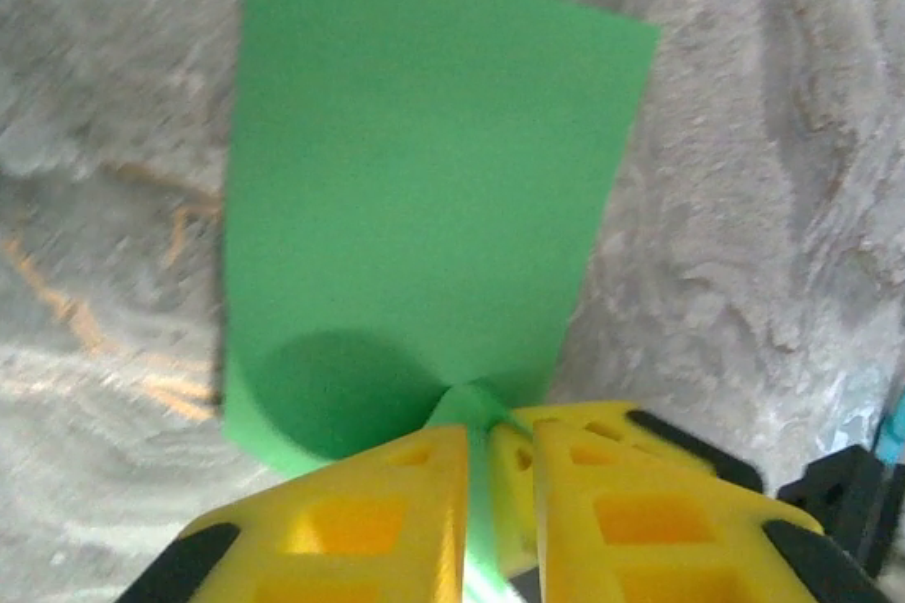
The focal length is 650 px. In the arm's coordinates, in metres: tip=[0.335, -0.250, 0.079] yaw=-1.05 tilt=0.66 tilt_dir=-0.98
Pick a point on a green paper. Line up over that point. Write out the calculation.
Green paper: pixel (432, 118)
Spot straight below the gripper: (322, 292)
Gap right in the picture ≈ 0.028 m
Gap up in the picture ≈ 0.033 m
Picture right, in the arm's axes = (cos(yaw), sin(yaw)) = (cos(-1.05), sin(-1.05)) = (0.498, -0.867)
Picture up, in the arm's axes = (-sin(yaw), cos(yaw)) = (0.867, 0.498)
Move = gap right × picture right + gap up × picture up = 0.028 × (0.498, -0.867) + 0.033 × (0.867, 0.498) = (0.043, -0.008) m
Target = tip + move = (0.335, -0.250) + (0.043, -0.008) = (0.378, -0.258) m
Length of the move = √(0.043² + (-0.008)²) = 0.044 m
Lined up before moving (within 0.02 m)? 0.044 ≥ 0.02, so no
